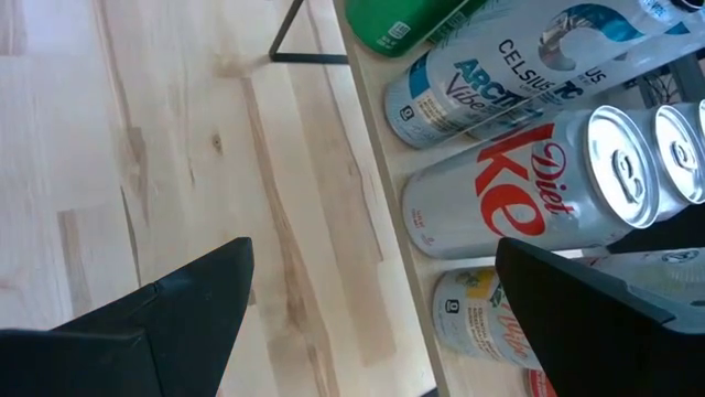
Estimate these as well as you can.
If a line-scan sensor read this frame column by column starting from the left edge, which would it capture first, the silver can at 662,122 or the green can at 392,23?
the green can
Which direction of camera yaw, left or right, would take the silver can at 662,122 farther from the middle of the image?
left
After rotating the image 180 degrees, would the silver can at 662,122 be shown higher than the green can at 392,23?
yes
